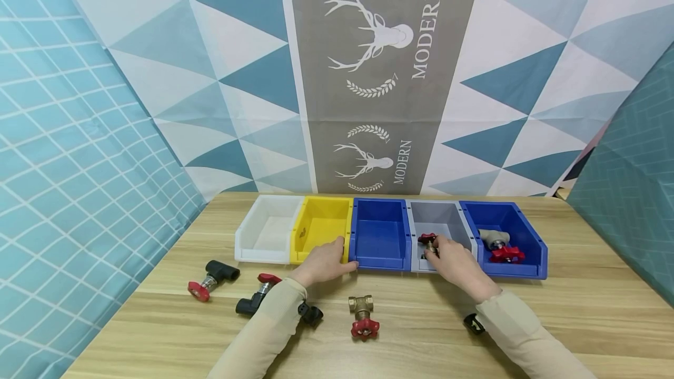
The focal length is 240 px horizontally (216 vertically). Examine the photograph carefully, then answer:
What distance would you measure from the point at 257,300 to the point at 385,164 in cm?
44.3

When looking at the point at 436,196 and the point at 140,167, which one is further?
the point at 436,196

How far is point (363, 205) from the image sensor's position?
60.3 cm

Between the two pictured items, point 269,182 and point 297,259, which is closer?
point 297,259

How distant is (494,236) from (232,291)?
1.844 feet

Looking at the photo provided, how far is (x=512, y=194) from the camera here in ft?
2.236

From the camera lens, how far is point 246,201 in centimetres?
74.3

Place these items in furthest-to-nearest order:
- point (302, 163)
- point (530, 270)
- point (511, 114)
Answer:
point (302, 163) → point (511, 114) → point (530, 270)

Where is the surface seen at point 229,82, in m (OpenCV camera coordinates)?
(-0.240, -0.253, 0.521)

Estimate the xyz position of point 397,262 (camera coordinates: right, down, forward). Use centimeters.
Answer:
(10.8, 16.1, 48.4)

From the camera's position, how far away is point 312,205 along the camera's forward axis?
61.6 cm

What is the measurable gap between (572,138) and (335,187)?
22.78 inches

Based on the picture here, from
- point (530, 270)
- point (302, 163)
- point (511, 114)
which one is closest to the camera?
point (530, 270)

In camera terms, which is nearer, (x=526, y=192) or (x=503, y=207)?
(x=503, y=207)

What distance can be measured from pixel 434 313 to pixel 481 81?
495 millimetres

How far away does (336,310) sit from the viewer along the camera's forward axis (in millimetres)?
442

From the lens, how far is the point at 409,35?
432 mm

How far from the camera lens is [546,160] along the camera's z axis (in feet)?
1.962

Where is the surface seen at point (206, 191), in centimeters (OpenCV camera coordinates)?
(-41.0, 0.8, 73.6)

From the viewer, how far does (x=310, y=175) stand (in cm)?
69.7

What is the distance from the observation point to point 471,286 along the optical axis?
379mm

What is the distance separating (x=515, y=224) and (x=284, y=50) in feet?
2.015

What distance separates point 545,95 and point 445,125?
195 mm
